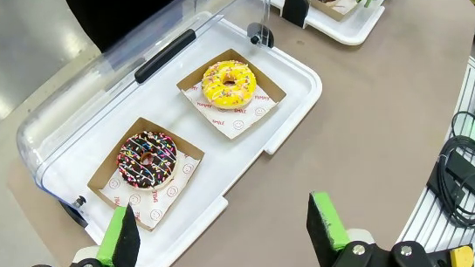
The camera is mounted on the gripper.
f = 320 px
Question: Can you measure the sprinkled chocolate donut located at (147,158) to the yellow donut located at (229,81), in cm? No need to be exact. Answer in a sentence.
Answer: It comes to 19 centimetres.

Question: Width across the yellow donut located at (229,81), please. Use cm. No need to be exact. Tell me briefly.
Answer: 9 centimetres wide.

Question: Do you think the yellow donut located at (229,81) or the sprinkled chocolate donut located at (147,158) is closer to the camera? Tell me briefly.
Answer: Looks like the sprinkled chocolate donut.

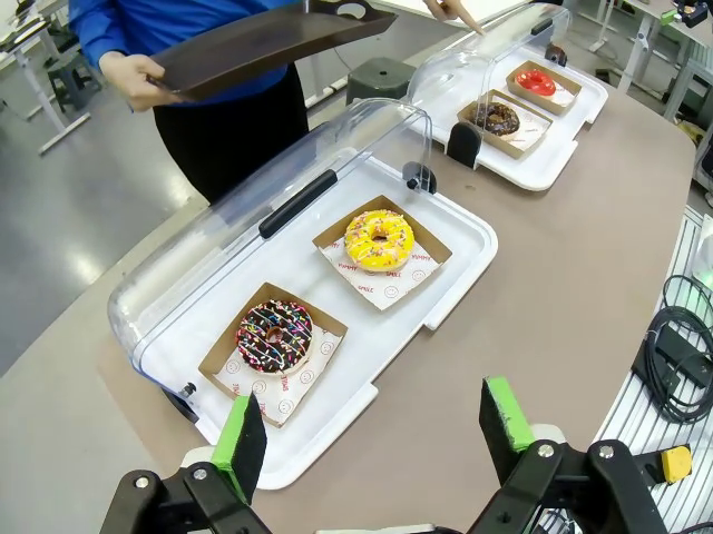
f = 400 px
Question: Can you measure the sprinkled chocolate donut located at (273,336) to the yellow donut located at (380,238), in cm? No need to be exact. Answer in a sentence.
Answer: It comes to 20 centimetres.

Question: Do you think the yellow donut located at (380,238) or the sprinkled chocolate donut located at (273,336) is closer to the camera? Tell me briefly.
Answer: Looks like the sprinkled chocolate donut.

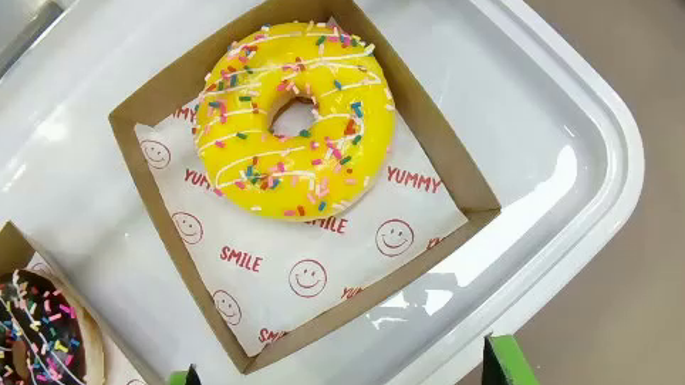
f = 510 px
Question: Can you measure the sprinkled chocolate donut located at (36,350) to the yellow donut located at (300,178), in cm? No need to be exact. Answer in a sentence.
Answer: It comes to 15 centimetres.

